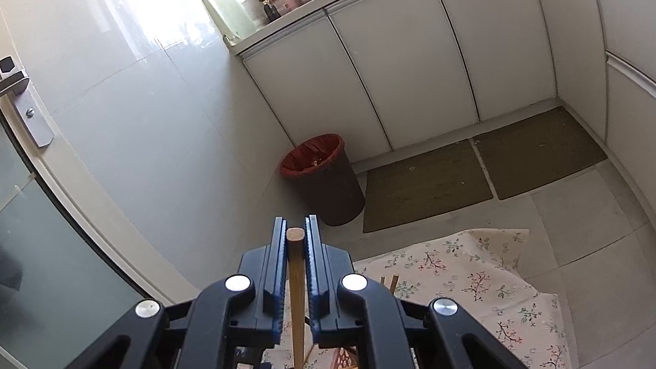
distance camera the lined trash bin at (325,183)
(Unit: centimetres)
103.9cm
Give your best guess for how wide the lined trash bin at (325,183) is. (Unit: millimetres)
234mm
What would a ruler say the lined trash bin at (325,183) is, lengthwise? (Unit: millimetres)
374mm
